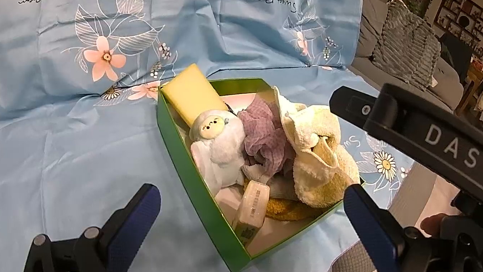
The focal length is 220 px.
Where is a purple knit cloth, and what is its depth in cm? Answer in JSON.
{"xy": [264, 135], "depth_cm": 25.1}
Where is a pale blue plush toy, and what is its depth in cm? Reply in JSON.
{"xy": [217, 143], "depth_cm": 24.5}
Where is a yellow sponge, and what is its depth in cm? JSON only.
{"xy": [192, 94], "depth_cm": 30.4}
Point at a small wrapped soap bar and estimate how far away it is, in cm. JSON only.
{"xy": [251, 207], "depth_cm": 19.6}
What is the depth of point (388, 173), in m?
0.371
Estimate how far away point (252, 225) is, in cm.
18.2
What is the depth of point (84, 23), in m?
0.285
